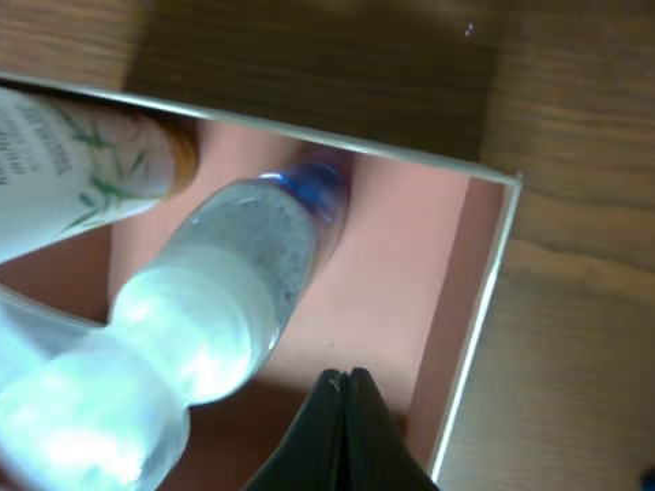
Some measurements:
### I wonder if the reddish-brown floor at (388,300) is further away from the camera than the pump bottle at (223,285).
yes

### I wonder if the spot at pixel (112,392) is further away from the camera than the spot at pixel (483,334).
no

### I wonder if the spot at pixel (264,237) is further away from the camera than the spot at pixel (444,323).
no

### I want to know how far the pump bottle at (223,285) is from the spot at pixel (264,237). Measure in cm.
2.5 centimeters

### Measure how far the spot at pixel (112,392) and the reddish-brown floor at (388,300) are from each other. Measure in cm.
17.0 centimeters

